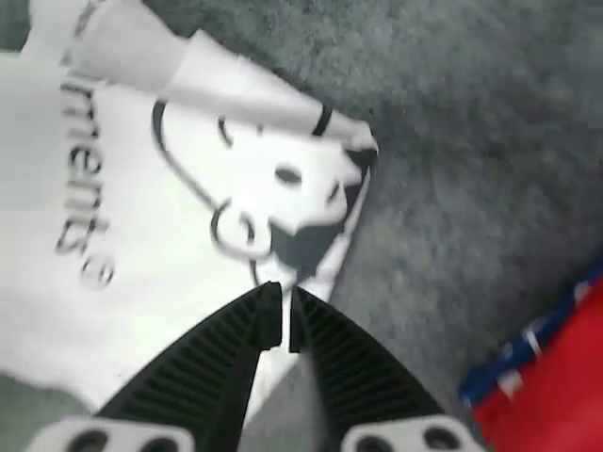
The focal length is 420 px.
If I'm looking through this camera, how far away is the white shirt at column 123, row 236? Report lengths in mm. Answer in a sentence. The depth of the white shirt at column 123, row 236 is 195 millimetres.
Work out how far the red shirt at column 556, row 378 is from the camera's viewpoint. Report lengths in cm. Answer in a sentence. Looking through the camera, the red shirt at column 556, row 378 is about 17.7 centimetres away.
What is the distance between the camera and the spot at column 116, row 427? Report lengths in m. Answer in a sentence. The spot at column 116, row 427 sits 0.073 metres from the camera.
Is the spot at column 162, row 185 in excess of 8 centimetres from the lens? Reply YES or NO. YES.
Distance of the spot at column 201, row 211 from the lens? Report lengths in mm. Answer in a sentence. The spot at column 201, row 211 is at a depth of 191 millimetres.
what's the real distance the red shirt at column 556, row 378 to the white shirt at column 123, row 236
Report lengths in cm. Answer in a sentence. The estimated distance from the white shirt at column 123, row 236 to the red shirt at column 556, row 378 is 19.7 centimetres.
